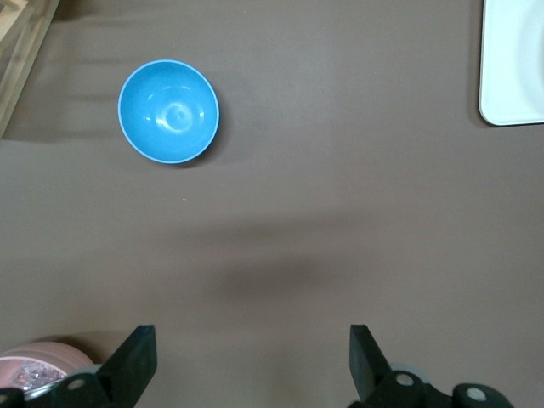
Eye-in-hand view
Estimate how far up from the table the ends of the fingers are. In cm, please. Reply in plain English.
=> The tool tip's height over the table is 35.8 cm.
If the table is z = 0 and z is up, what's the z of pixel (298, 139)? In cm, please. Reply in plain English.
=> Measured up from the table, pixel (298, 139) is at 0.0 cm.
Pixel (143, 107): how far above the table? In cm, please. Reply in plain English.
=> Pixel (143, 107) is 2.7 cm above the table.
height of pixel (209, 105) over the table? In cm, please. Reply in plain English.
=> Pixel (209, 105) is 2.8 cm above the table.
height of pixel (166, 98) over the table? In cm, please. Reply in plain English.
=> Pixel (166, 98) is 1.7 cm above the table.
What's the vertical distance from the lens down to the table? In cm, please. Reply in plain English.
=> The camera is 50.9 cm above the table.
